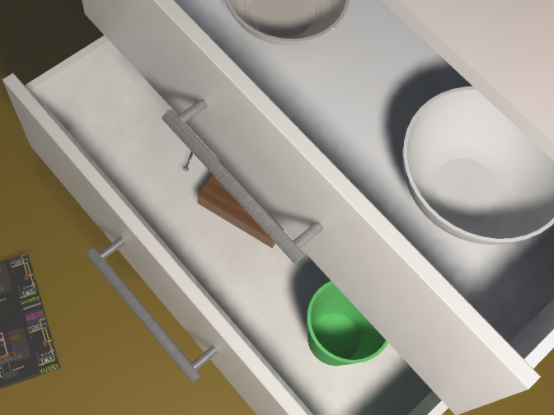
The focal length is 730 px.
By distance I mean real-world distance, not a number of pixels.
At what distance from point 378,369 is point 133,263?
268 millimetres

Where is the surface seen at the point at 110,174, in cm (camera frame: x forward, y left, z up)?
(78.9, 18.1, 3.6)

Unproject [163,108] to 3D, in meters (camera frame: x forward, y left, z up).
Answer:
(0.827, 0.128, 0.113)

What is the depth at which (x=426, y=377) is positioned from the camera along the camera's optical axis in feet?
1.897

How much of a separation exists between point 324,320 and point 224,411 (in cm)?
34.2

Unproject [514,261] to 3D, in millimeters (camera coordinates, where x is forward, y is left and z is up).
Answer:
(635, -204, -46)

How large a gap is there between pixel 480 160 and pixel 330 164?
8.64 inches

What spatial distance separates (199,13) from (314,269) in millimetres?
286

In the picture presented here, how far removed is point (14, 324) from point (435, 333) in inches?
27.66

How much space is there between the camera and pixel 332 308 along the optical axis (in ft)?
2.435

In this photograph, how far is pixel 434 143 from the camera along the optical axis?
65.7 centimetres

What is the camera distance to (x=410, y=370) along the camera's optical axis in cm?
74.4

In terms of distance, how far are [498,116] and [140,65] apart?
1.048ft

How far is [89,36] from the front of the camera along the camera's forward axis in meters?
1.230

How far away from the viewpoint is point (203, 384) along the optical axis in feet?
3.385

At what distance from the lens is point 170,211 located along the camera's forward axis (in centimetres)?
78.1

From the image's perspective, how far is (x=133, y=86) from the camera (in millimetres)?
834

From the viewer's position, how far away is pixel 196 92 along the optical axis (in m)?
0.585
